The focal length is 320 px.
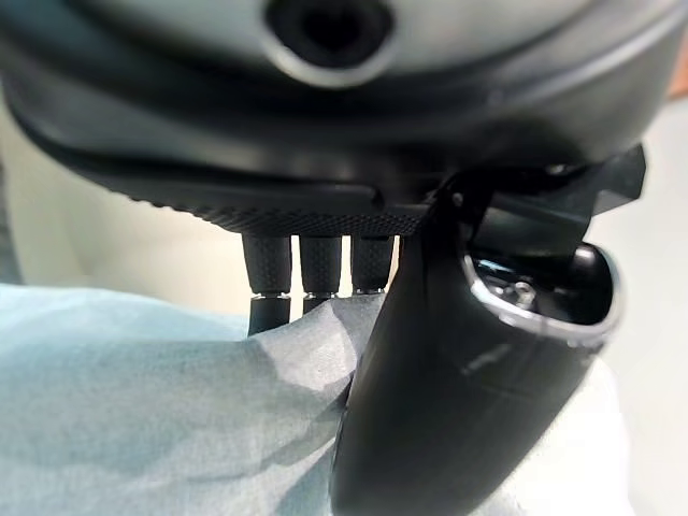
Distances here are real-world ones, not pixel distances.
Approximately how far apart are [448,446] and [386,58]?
0.09 m

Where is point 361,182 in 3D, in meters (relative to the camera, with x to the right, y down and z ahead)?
(0.001, -0.018, 0.068)

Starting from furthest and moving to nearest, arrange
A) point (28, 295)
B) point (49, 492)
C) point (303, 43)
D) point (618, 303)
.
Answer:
1. point (28, 295)
2. point (49, 492)
3. point (618, 303)
4. point (303, 43)

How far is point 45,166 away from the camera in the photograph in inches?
12.33

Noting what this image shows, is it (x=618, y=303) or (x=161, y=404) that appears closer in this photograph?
(x=618, y=303)

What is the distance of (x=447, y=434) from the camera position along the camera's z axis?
0.08m

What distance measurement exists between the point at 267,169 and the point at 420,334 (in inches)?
1.97

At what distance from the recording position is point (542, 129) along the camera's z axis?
5.6 cm

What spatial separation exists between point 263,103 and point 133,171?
0.03 m

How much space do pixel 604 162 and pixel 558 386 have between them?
0.05 meters

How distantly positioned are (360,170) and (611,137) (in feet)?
0.16

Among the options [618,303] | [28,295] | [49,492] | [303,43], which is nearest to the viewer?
[303,43]

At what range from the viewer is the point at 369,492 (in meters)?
0.10

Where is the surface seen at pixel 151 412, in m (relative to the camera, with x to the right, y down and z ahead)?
(-0.075, 0.051, 0.117)

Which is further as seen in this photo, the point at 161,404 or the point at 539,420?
the point at 161,404

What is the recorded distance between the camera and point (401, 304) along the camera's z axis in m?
0.08

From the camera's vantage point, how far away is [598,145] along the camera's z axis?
2.44 inches

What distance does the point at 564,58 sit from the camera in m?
0.05

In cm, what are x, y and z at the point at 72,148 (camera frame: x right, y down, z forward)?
(-5.3, -2.3, 6.0)

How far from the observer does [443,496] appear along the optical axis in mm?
94

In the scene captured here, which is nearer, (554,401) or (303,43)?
(303,43)

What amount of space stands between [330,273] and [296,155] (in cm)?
7.3

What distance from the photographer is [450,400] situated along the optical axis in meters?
0.08
